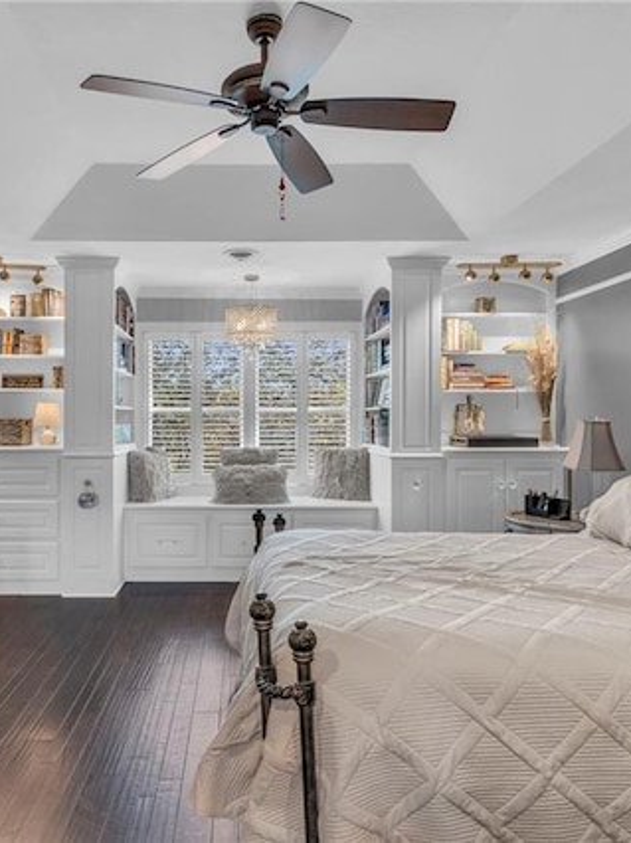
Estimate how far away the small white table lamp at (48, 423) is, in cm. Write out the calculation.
Edge pixels: (47, 401), (45, 446)
True size ≈ 35.8 cm
Apparent size = √((47 − 45)² + (446 − 401)²) = 45 px
Focal length ≈ 650 px
Distance = focal length × true size / apparent size = 650 × 35.8 / 45 = 517.1 cm
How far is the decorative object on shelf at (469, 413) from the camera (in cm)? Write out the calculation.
Edge pixels: (468, 394), (468, 435)
True size ≈ 32.6 cm
Apparent size = 435 − 394 = 41 px
Distance = focal length × true size / apparent size = 650 × 32.6 / 41 = 516.8 cm
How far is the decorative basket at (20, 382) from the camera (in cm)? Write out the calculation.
Edge pixels: (0, 381), (44, 381)
True size ≈ 35.2 cm
Apparent size = 44 − 0 = 44 px
Distance = focal length × true size / apparent size = 650 × 35.2 / 44 = 520.0 cm
